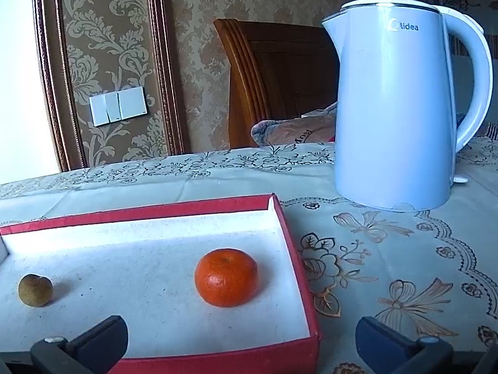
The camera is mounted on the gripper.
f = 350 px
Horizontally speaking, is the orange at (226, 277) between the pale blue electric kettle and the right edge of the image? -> no
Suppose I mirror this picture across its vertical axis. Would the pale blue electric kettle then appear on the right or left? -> left
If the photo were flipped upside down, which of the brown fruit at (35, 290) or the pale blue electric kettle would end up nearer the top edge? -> the brown fruit
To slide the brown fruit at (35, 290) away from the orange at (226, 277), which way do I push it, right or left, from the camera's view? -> left
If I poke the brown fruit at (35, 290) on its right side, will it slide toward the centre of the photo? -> no
